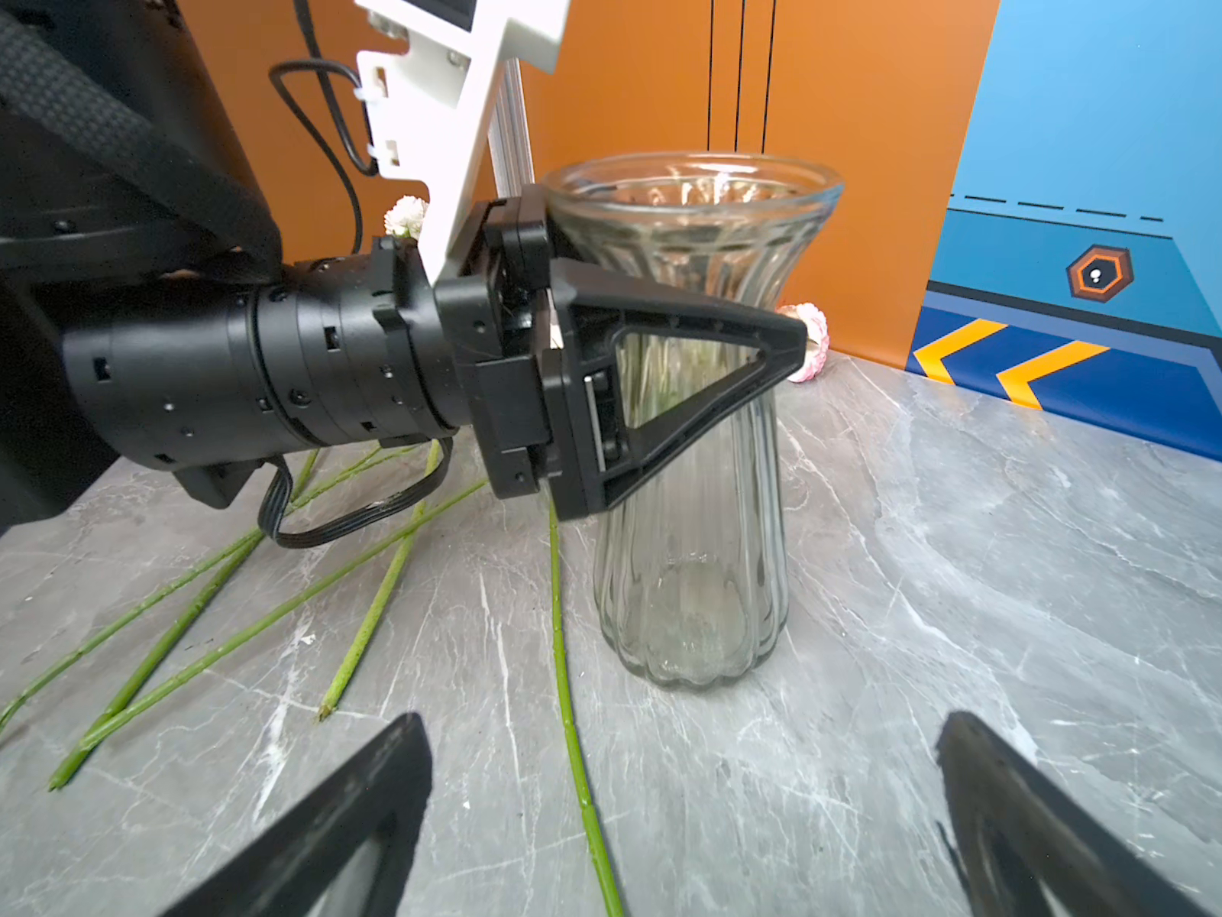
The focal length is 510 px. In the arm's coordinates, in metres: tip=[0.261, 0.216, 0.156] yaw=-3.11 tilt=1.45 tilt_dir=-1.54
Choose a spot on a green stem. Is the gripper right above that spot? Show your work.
Green stem: at (560, 651)
Spot straight below the gripper: below the picture
Gap right in the picture ≈ -0.061 m
Gap up in the picture ≈ 0.121 m
Picture right, in the arm's axes = (cos(yaw), sin(yaw)) = (cos(-3.11), sin(-3.11)) = (-1.000, -0.032)
Picture up, in the arm's axes = (-sin(yaw), cos(yaw)) = (0.032, -1.000)
Move = gap right × picture right + gap up × picture up = -0.061 × (-1.000, -0.032) + 0.121 × (0.032, -1.000) = (0.065, -0.119) m
New position = tip + move = (0.261, 0.216) + (0.065, -0.119) = (0.326, 0.097) m
Length of the move = √(0.065² + (-0.119)²) = 0.136 m
Lined up (within 0.02 m)? 0.136 ≥ 0.02, so no
